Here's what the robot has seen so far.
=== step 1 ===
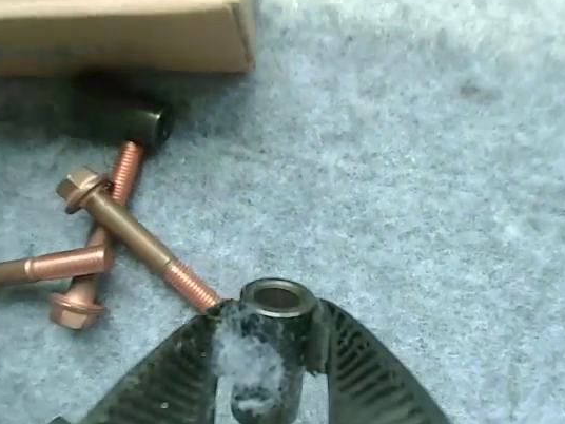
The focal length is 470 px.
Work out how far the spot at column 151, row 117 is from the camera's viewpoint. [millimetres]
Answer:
The scene depth at the spot at column 151, row 117 is 175 mm.
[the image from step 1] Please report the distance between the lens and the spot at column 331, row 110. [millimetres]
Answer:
Measured from the camera, the spot at column 331, row 110 is 186 mm away.
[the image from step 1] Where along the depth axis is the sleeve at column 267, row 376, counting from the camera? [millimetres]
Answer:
From where the picture was taken, the sleeve at column 267, row 376 is about 110 mm away.
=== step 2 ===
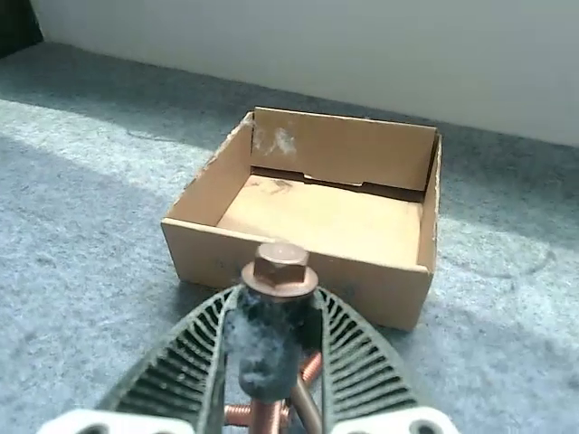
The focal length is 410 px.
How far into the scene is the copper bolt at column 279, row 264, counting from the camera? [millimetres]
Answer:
The depth of the copper bolt at column 279, row 264 is 102 mm.
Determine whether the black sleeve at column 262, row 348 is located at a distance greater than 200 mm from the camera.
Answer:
no
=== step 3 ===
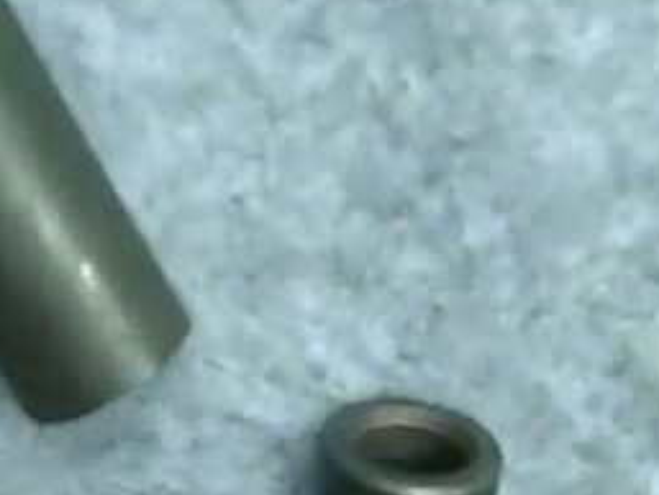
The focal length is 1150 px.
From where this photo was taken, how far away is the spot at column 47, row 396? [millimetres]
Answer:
The camera is separated from the spot at column 47, row 396 by 100 mm.
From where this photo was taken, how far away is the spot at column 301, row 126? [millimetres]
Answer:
The spot at column 301, row 126 has a depth from the camera of 108 mm.
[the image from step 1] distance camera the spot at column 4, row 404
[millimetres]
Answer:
The spot at column 4, row 404 is at a depth of 189 mm.
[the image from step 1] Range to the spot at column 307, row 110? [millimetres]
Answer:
The distance between the lens and the spot at column 307, row 110 is 187 mm.
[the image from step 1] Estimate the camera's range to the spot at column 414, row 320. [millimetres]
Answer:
The camera sees the spot at column 414, row 320 at a depth of 182 mm.
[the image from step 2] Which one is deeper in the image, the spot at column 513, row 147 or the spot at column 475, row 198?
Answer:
Of the two, the spot at column 475, row 198 and the spot at column 513, row 147, the farther is the spot at column 513, row 147.
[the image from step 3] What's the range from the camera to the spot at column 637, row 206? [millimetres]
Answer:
Seen from the camera, the spot at column 637, row 206 lies at a depth of 110 mm.
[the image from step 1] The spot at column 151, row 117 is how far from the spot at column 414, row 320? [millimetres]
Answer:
The real-world distance between the spot at column 414, row 320 and the spot at column 151, row 117 is approximately 125 mm.
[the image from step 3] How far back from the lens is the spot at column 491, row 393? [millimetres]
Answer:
The spot at column 491, row 393 is at a depth of 117 mm.
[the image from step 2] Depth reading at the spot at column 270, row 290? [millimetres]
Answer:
The estimated depth of the spot at column 270, row 290 from the camera is 103 mm.
